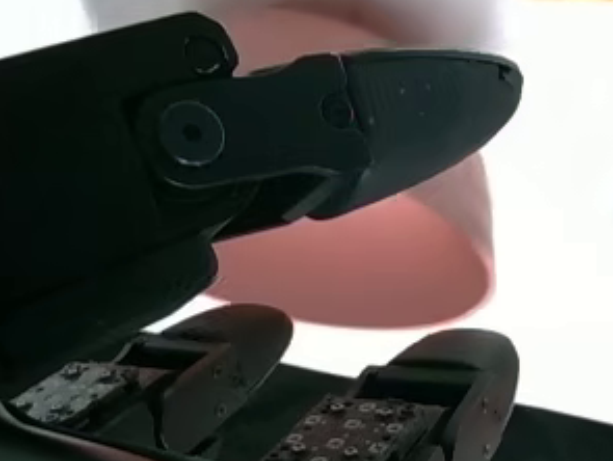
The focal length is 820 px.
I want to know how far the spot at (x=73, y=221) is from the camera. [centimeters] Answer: Roughly 8.2 centimeters.
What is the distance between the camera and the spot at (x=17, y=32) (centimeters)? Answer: Roughly 26.0 centimeters.
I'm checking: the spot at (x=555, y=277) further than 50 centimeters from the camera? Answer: No.
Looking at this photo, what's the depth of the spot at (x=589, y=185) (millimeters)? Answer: Roughly 275 millimeters.
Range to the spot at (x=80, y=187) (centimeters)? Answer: Roughly 8.2 centimeters.
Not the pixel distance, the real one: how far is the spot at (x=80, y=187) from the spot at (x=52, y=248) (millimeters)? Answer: Roughly 7 millimeters.
